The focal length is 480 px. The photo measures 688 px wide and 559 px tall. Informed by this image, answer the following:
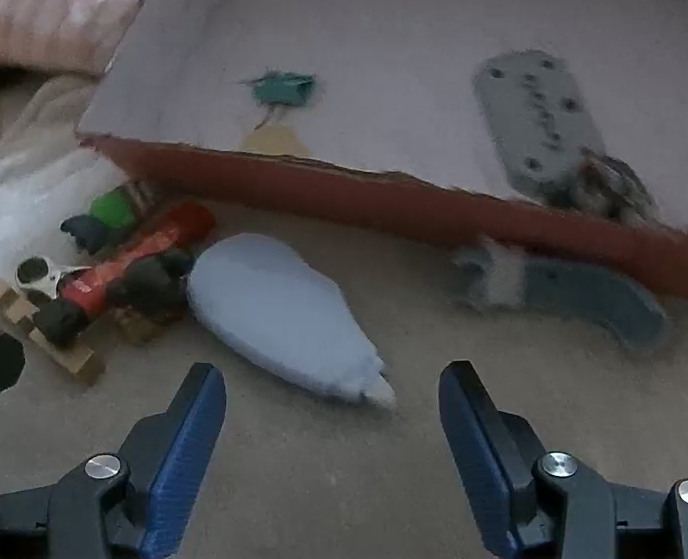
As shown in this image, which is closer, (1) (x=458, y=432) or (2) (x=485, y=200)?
(1) (x=458, y=432)

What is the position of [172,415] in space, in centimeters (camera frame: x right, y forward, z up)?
(-3.6, 9.5, -2.9)

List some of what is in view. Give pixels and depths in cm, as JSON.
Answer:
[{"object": "light-blue pouch", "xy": [283, 322], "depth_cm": 14.5}]

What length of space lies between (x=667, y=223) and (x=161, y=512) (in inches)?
7.31

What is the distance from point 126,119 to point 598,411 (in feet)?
0.733

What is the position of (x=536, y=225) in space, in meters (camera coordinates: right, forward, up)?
(0.057, 0.133, 0.015)

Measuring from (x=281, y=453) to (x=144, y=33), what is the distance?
0.639 feet

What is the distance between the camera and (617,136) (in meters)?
0.169

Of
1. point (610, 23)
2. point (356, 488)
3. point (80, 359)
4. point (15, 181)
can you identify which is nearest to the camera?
point (356, 488)

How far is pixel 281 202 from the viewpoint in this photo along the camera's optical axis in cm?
17.9

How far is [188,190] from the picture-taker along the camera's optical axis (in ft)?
0.649

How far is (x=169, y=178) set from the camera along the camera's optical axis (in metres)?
0.190

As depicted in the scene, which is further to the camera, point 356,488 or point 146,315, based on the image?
point 146,315

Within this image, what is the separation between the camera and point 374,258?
0.173 metres

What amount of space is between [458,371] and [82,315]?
0.124 meters

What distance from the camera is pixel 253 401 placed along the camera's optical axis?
0.474 ft

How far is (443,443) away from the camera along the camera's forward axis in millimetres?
131

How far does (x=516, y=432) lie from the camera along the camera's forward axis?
0.088 metres
